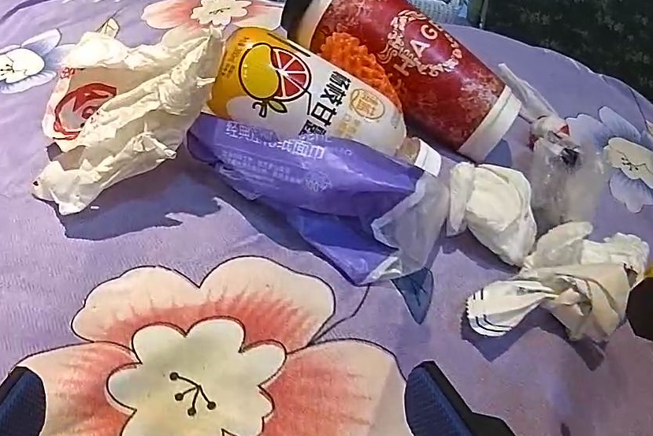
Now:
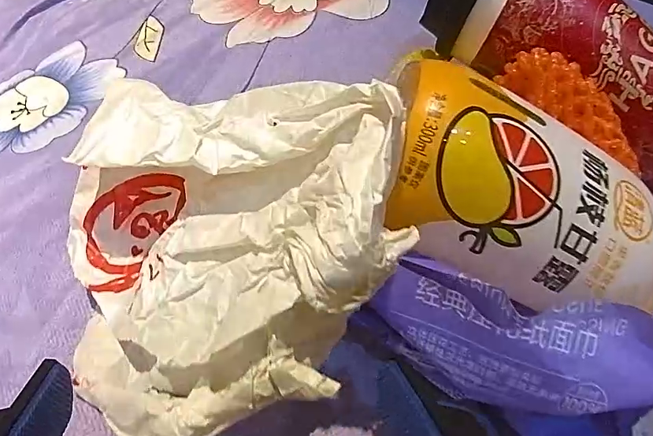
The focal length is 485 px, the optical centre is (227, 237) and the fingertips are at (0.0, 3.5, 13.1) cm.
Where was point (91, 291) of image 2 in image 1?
[54, 141]
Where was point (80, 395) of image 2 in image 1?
[36, 194]
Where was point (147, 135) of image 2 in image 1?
[101, 52]
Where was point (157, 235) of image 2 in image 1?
[96, 111]
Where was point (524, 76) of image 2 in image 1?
[329, 49]
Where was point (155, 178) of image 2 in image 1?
[100, 86]
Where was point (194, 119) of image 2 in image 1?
[126, 48]
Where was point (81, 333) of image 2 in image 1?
[41, 171]
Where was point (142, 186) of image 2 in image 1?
[93, 89]
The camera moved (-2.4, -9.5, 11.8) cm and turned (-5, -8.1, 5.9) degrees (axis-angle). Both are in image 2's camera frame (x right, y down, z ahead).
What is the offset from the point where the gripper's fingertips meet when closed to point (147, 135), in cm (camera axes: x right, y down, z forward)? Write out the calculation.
Same point in image 1: (101, 52)
Lens distortion: too large to triangulate
Estimated depth ≈ 14.7 cm
Right of the camera = (x − centre x) × depth ÷ focal length = (147 − 227) × 14.7 ÷ 485 = -2.4 cm
Down from the camera = (y − centre y) × depth ÷ focal length = (135 − 237) × 14.7 ÷ 485 = -3.1 cm
Offset = (right, down, depth) − fingertips = (-2.4, -3.1, 14.7) − (0.0, 3.5, 13.1) = (-2.4, -6.6, 1.6) cm
Between the fingers? no
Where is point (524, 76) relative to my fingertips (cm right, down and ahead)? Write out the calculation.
Same point in image 1: (329, 49)
Lens distortion: too large to triangulate
Estimated depth ≈ 15.5 cm
Right of the camera ≈ 11.5 cm
Down from the camera ≈ -6.3 cm
Offset = (right, down, depth) − fingertips = (11.5, -6.3, 15.5) − (0.0, 3.5, 13.1) = (11.5, -9.8, 2.4) cm
Between the fingers? no
